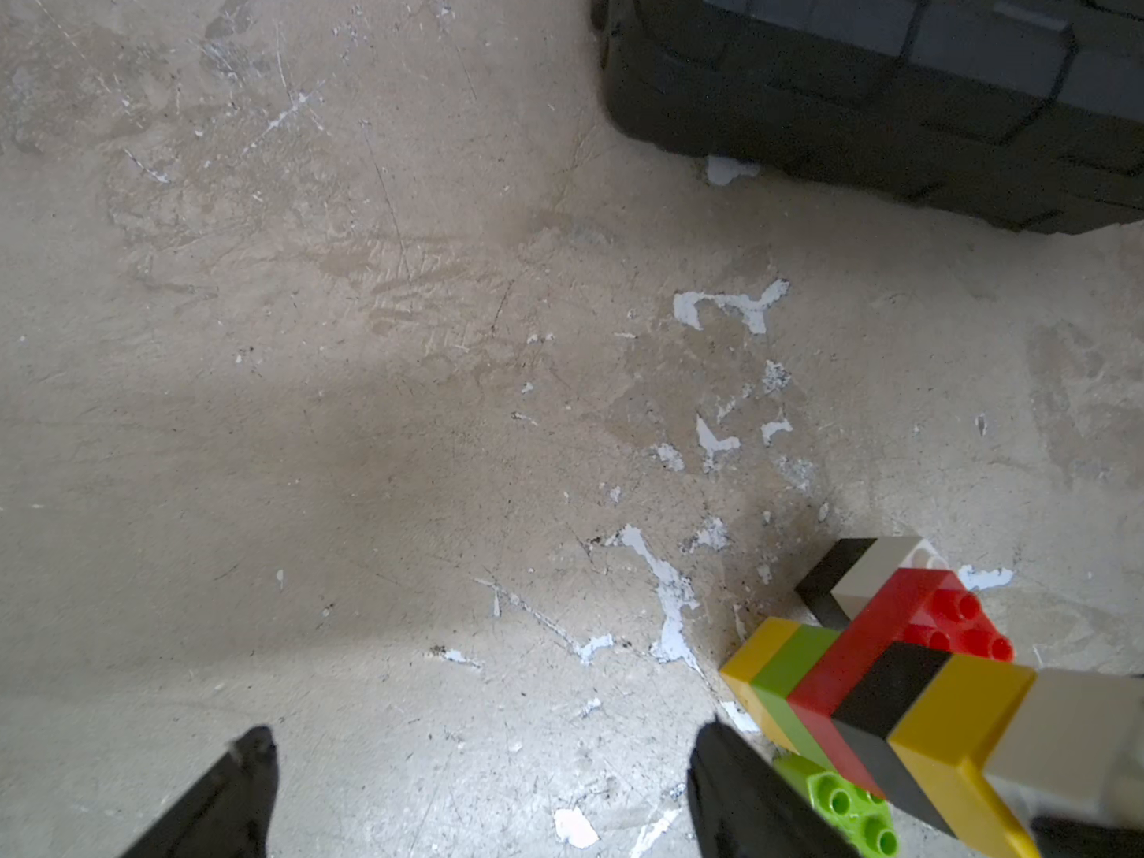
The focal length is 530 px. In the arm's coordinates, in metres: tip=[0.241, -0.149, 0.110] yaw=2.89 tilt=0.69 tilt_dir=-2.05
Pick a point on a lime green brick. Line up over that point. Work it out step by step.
Lime green brick: pixel (851, 809)
Where the gripper would land: (444, 662)
Gap right in the picture ≈ 0.146 m
Gap up in the picture ≈ -0.048 m
Picture right, in the arm's axes = (cos(yaw), sin(yaw)) = (cos(2.89), sin(2.89)) = (-0.969, 0.249)
Picture up, in the arm's axes = (-sin(yaw), cos(yaw)) = (-0.249, -0.969)
Move = gap right * picture right + gap up * picture up = 0.146 * (-0.969, 0.249) + (-0.048) * (-0.249, -0.969) = (-0.130, 0.083) m
Goal = tip + move = (0.241, -0.149) + (-0.130, 0.083) = (0.111, -0.066) m
Length of the move = sqrt((-0.130)^2 + 0.083^2) = 0.154 m
Already lined up (within 0.02 m)? 0.154 >= 0.02, so no
